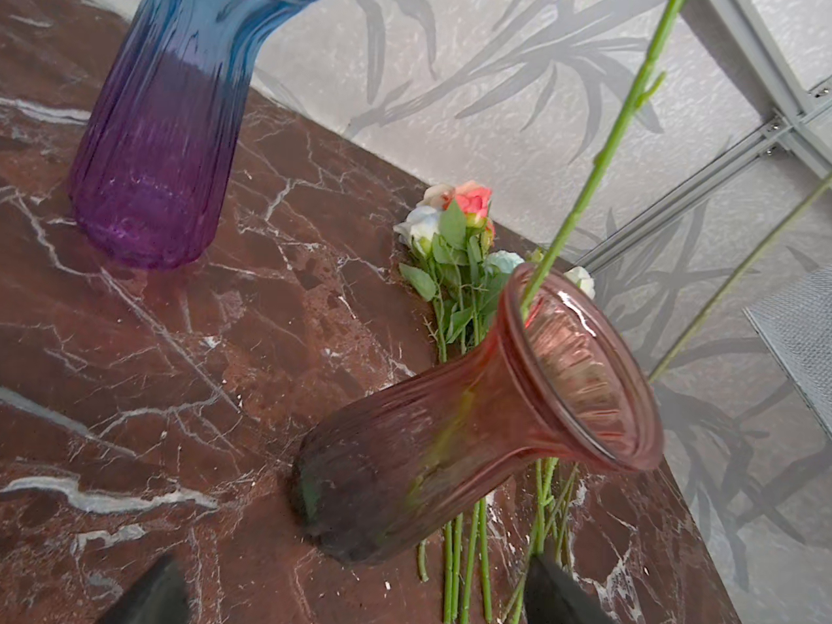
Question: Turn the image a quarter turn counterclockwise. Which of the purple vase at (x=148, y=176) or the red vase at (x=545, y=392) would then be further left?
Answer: The purple vase.

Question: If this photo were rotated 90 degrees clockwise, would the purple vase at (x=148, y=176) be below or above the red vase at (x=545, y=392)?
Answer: Above.

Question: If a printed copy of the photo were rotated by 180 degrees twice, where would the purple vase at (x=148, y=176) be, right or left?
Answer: Left.

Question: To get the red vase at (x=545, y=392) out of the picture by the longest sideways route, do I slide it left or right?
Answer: Left.

